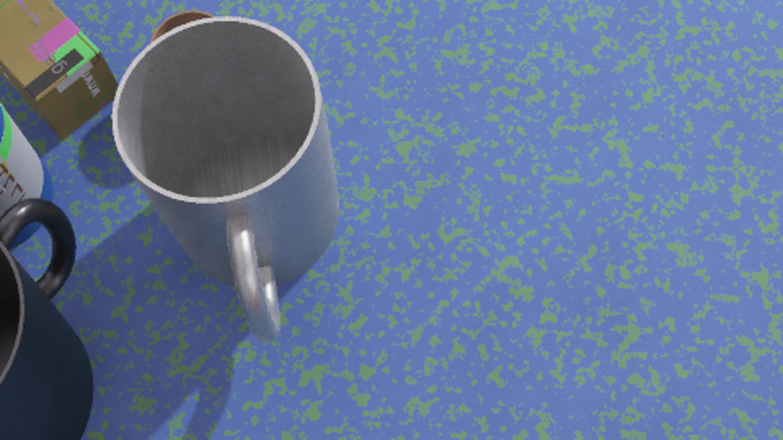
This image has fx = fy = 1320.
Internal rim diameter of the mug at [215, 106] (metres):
0.077 m
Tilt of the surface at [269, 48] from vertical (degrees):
1 deg
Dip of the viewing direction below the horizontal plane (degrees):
66 deg
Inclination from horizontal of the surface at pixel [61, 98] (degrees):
90 deg
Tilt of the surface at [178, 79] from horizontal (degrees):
88 deg
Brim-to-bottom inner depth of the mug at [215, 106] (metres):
0.095 m
